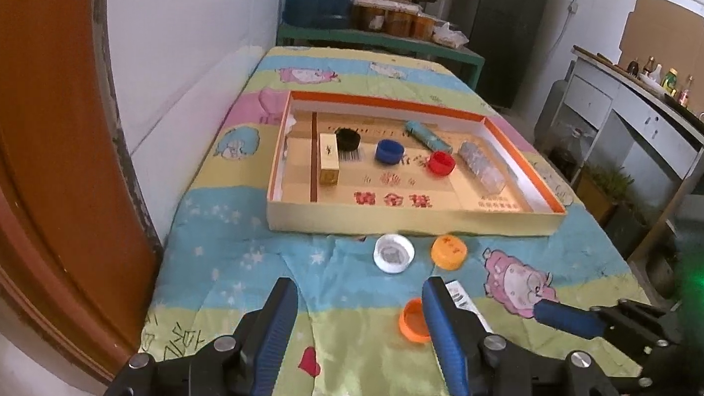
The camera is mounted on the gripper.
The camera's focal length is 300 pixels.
Q: Pick the nearer of the upturned orange cap near (413, 321) and the dark fridge. Use a full sentence.
A: Checking the upturned orange cap near (413, 321) against the dark fridge, the one with less depth is the upturned orange cap.
Q: Not the pixel distance, the real one: how far is the quilt-covered table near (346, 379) from the shallow cardboard box near (415, 217)? A rough figure will do. Use a full sentence.
A: Taking depth into account, the quilt-covered table and the shallow cardboard box are 5 inches apart.
Q: From the camera's point of view, which is nearer: the white cap near (394, 253) or the quilt-covered table? Use a full sentence.
A: Comparing the white cap near (394, 253) and the quilt-covered table, the smaller distance from the camera belongs to the quilt-covered table.
Q: What distance separates the dark fridge near (509, 8) from the white cap near (394, 253)? A rough figure will do. Use a full sentence.
A: The Euclidean distance from the dark fridge to the white cap near (394, 253) measures 89 inches.
